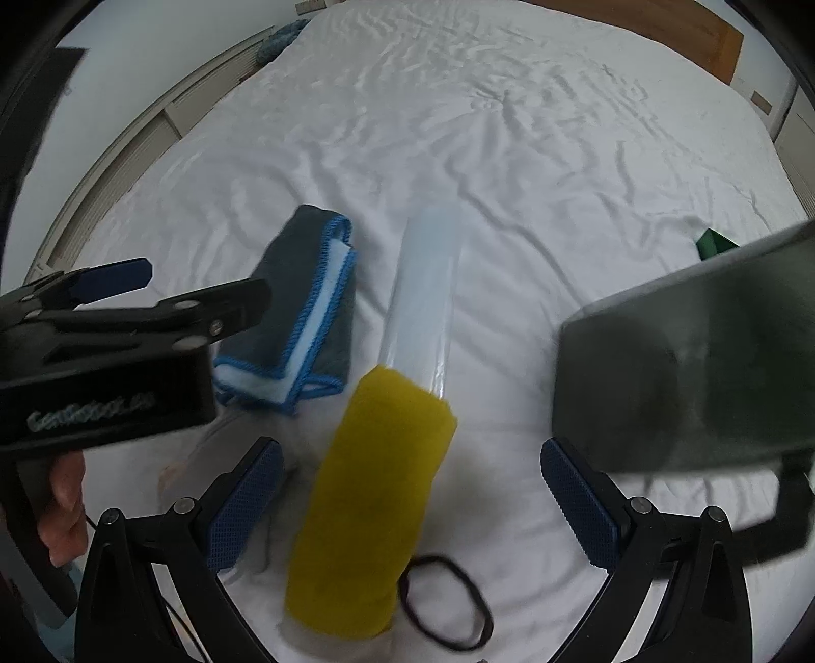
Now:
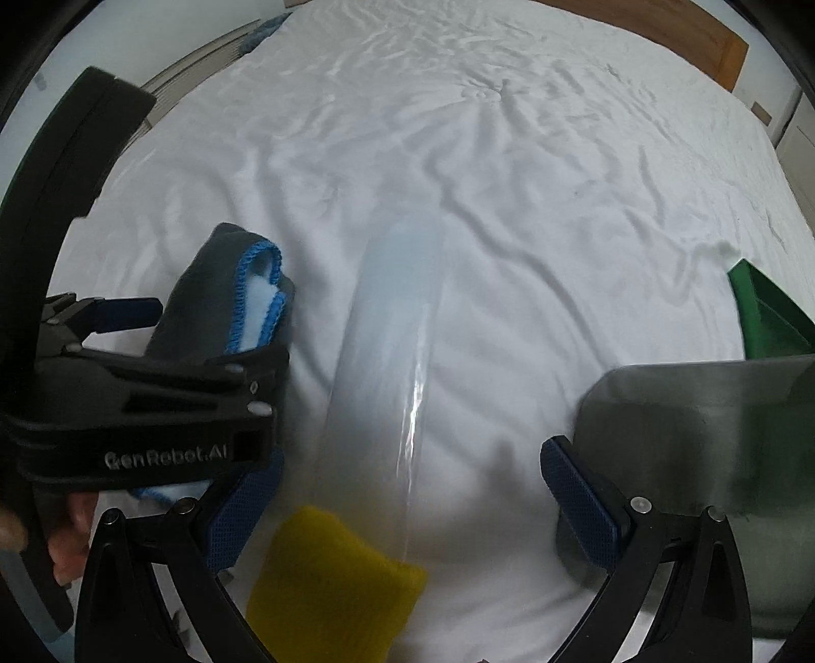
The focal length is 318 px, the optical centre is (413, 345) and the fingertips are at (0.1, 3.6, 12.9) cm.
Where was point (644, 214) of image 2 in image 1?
[613, 196]
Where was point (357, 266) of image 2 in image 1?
[401, 236]
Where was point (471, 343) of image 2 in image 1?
[482, 283]
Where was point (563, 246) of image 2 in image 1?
[546, 220]
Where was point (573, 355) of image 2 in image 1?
[553, 291]
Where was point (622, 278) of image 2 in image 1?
[592, 241]
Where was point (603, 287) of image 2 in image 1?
[576, 247]
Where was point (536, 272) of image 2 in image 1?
[525, 238]
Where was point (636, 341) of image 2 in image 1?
[603, 283]
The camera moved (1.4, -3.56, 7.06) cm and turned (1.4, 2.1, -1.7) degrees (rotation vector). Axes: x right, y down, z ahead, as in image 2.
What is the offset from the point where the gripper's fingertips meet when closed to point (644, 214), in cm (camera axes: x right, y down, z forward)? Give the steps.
Same point in image 1: (613, 196)
Lens distortion: noticeable, but triangulation still works here
Without the rotation = (613, 196) rotated by (-1.4, -2.1, 1.7) degrees = (599, 214)
Disparity in x = 599 − 644 = -45 px
Pixels from centre = 599 − 413 = 186 px
Depth = (focal length × move right − pixels from centre × move ahead) ÷ disparity = (318 × 1.4 − 186 × 7.06) ÷ (-45) = (445.2 − 1313.16) ÷ (-45) = -867.96 ÷ (-45) = 19.3 cm
Right of the camera ≈ 19.0 cm
Down from the camera ≈ -10.8 cm
Offset = (right, down, depth) − fingertips = (19.0, -10.8, 19.3) − (0.1, 3.6, 12.9) = (18.9, -14.4, 6.4) cm
Between the fingers? no
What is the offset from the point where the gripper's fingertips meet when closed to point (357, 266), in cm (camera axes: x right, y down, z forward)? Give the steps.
Same point in image 1: (401, 236)
Lens distortion: small
Without the rotation = (401, 236) rotated by (-1.4, -2.1, 1.7) degrees = (393, 244)
Disparity in x = 393 − 357 = 36 px
Pixels from centre = 393 − 413 = -20 px
Depth = (focal length × move right − pixels from centre × move ahead) ÷ disparity = (318 × 1.4 − (-20) × 7.06) ÷ 36 = (445.2 − (-141.2)) ÷ 36 = 586.4 ÷ 36 = 16.3 cm
Right of the camera ≈ -3.0 cm
Down from the camera ≈ -4.2 cm
Offset = (right, down, depth) − fingertips = (-3.0, -4.2, 16.3) − (0.1, 3.6, 12.9) = (-3.1, -7.8, 3.4) cm
Between the fingers? no
